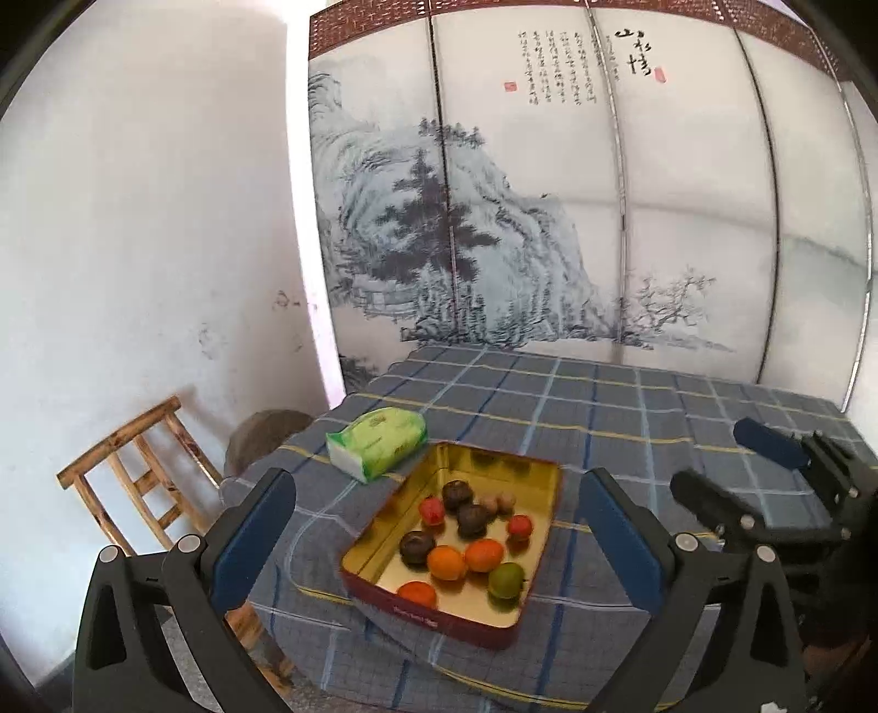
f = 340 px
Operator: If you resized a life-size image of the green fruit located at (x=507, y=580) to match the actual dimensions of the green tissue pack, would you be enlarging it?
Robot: Yes
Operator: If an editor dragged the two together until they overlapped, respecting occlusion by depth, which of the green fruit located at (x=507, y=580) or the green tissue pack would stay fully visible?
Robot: The green fruit
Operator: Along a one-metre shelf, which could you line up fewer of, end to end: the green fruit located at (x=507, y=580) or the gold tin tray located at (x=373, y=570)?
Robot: The gold tin tray
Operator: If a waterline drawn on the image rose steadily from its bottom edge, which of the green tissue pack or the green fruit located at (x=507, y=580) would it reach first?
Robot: The green fruit
